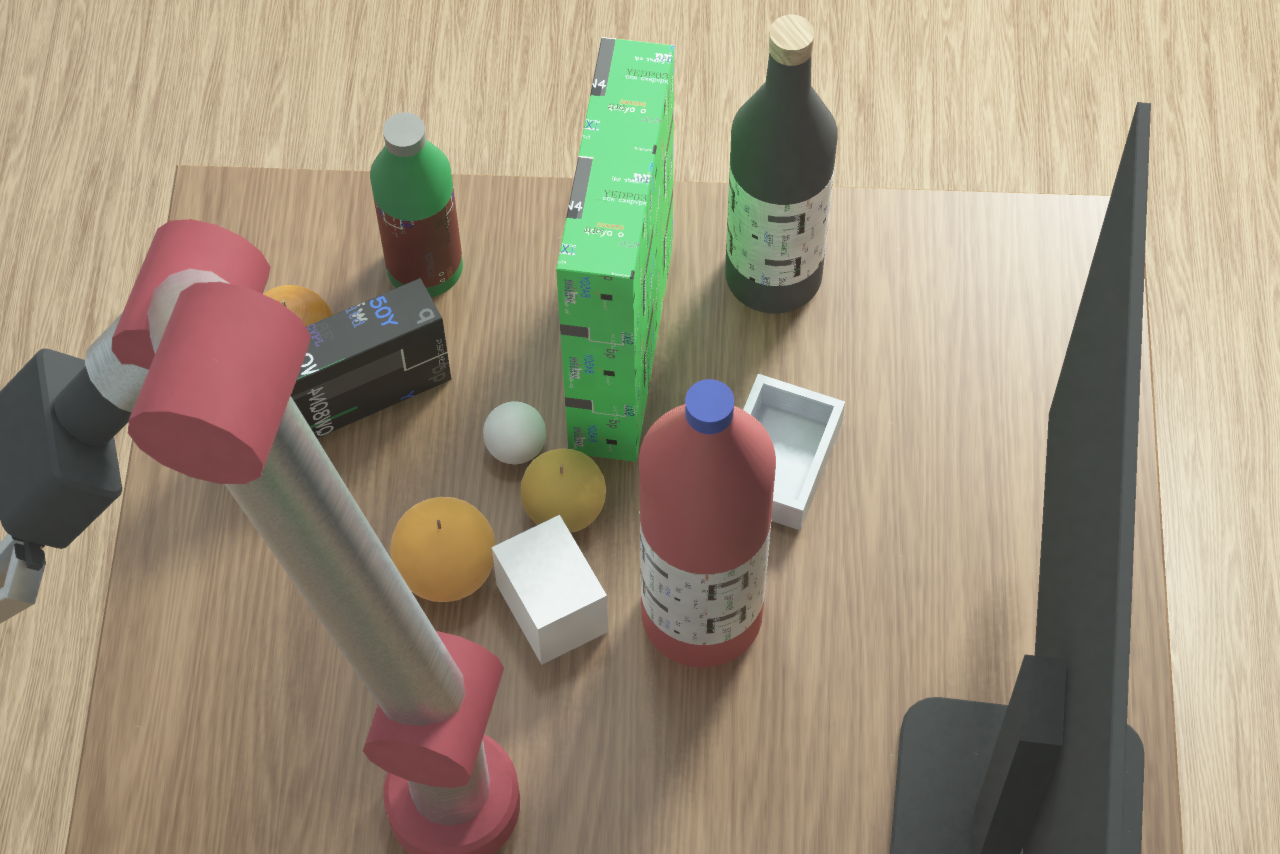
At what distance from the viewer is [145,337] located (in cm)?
140.0

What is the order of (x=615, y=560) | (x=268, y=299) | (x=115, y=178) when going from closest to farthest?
(x=268, y=299), (x=615, y=560), (x=115, y=178)

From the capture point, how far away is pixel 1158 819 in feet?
5.63

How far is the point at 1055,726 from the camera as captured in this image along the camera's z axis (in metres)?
1.45

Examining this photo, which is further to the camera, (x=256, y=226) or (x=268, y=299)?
(x=256, y=226)

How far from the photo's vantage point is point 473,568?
175.4 cm

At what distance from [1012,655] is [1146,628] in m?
0.10

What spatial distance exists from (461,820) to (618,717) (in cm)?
14.5

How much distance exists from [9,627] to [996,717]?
121.1 centimetres

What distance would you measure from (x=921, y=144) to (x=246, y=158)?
0.77 m

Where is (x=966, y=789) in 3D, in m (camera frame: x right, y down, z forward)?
(0.226, 0.251, 1.717)

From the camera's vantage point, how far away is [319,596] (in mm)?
1384

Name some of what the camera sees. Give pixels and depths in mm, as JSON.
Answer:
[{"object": "box", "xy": [617, 247], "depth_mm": 1639}]

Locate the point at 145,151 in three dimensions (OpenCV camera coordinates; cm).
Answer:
(-56.6, -31.5, 283.8)

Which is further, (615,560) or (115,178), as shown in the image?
(115,178)

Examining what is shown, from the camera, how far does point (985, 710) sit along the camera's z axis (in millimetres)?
1745

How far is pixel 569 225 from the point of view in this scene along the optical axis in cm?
164.8

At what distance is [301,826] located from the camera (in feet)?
5.63
